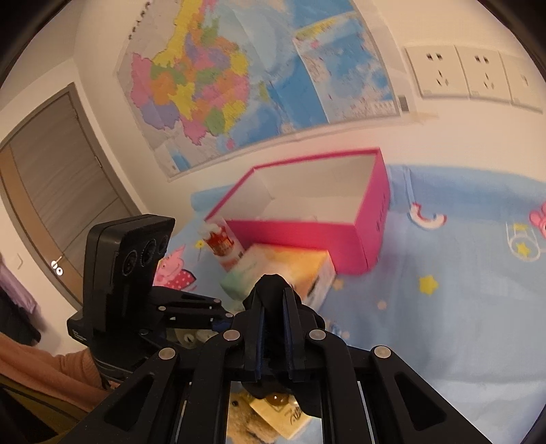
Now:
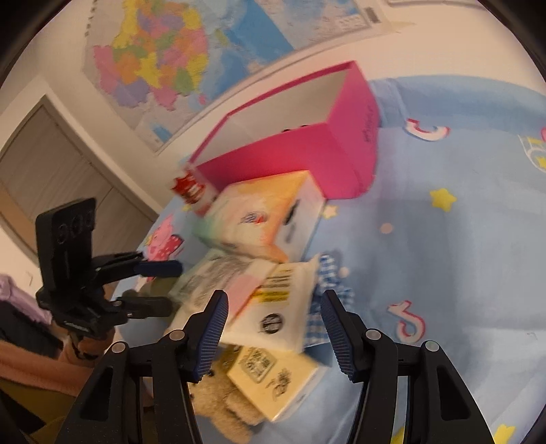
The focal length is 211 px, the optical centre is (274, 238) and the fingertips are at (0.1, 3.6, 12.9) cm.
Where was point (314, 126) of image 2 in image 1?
[344, 225]
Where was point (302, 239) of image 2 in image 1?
[316, 306]
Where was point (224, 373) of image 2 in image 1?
[246, 404]
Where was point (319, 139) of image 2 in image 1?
[345, 234]
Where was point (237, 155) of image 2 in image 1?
[270, 226]
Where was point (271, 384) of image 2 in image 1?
[288, 412]
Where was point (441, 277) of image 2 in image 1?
[417, 346]
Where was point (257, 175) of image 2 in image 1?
[281, 243]
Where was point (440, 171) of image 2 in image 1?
[430, 259]
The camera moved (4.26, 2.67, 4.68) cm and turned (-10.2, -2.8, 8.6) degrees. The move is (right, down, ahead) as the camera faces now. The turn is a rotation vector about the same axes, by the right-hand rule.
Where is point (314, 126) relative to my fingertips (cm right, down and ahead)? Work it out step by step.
Match in image 1: (344, 225)
Lens distortion: too large to triangulate
Depth ~ 14.3 cm
Right of the camera ~ 3.1 cm
Down from the camera ~ -8.5 cm
From the fingertips = (right, down, depth) - fingertips = (3.1, -8.5, 14.3) - (0.1, 3.6, 12.9) = (3.0, -12.1, 1.4) cm
Between the fingers? no
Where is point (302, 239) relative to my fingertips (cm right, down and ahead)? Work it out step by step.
Match in image 1: (316, 306)
Lens distortion: too large to triangulate
Depth ~ 19.2 cm
Right of the camera = (x - centre x) * depth / focal length = (302 - 274) * 19.2 / 211 = 2.5 cm
Down from the camera = (y - centre y) * depth / focal length = (239 - 238) * 19.2 / 211 = 0.1 cm
From the fingertips = (right, down, depth) - fingertips = (2.5, 0.1, 19.2) - (0.1, 3.6, 12.9) = (2.4, -3.5, 6.3) cm
Between the fingers? no
